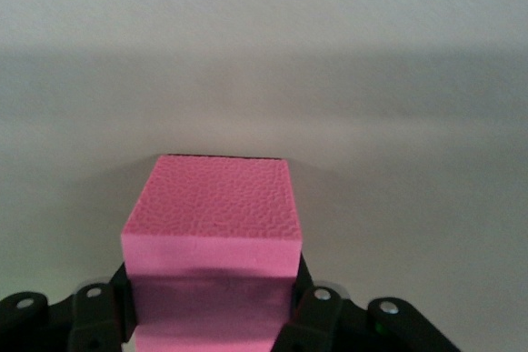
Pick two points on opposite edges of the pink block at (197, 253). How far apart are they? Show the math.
Physical size ≈ 5.8 cm
Edges: (124, 253), (300, 253)
Size in pixels = 300 − 124 = 176 px
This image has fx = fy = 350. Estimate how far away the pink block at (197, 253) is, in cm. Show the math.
Distance from the camera = focal length × physical size ÷ size in pixels = 350 × 5.8 ÷ 176 = 11.5 cm
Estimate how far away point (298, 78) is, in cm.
15.5
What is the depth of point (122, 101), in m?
0.160
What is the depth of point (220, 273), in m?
0.118
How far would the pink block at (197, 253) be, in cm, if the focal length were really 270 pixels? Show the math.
Distance from the camera = focal length × physical size ÷ size in pixels = 270 × 5.8 ÷ 176 = 8.9 cm
